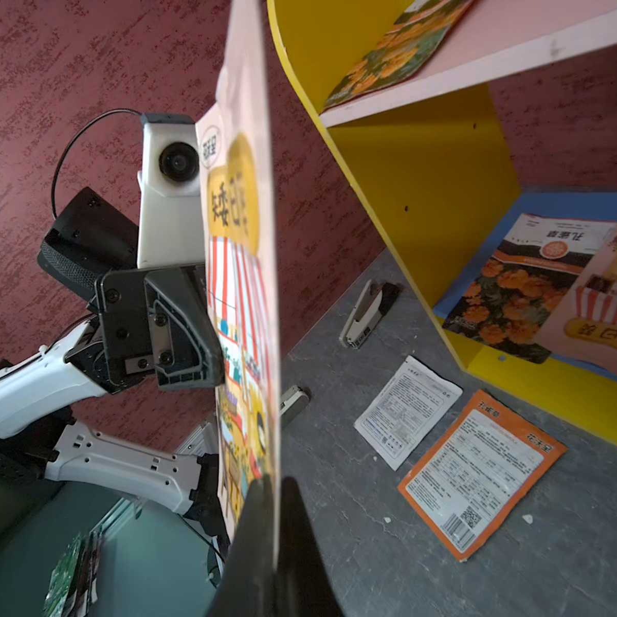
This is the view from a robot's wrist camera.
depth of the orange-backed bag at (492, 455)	42.5 cm.
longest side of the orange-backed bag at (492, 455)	16.9 cm.
